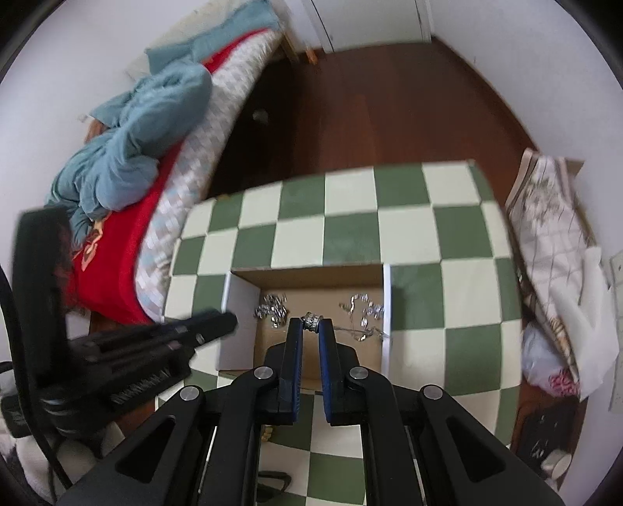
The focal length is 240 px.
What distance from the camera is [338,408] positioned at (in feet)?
0.211

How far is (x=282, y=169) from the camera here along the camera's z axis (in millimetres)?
1038

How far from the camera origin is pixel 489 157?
71.4cm

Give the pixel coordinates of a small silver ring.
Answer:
[311, 319]

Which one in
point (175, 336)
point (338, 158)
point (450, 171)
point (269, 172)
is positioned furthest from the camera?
point (269, 172)

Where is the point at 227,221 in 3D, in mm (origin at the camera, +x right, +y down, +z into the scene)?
(-147, -77, 406)

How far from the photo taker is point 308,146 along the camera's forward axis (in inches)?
40.92

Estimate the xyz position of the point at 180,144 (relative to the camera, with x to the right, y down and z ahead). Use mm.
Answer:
(-377, -352, 564)

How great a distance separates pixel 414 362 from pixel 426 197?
8.43 inches

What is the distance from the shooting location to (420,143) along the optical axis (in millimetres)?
840

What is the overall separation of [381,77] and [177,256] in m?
1.485

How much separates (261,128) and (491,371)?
4.818ft

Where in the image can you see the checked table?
(447, 241)

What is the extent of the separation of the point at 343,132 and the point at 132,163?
906 millimetres

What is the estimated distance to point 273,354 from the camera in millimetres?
94

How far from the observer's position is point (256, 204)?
0.394 metres

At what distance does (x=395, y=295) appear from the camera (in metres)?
0.269

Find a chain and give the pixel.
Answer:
(367, 311)

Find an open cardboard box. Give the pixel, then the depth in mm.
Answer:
(241, 304), 289 mm

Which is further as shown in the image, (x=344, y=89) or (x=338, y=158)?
(x=344, y=89)

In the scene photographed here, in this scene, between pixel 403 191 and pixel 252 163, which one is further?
pixel 252 163
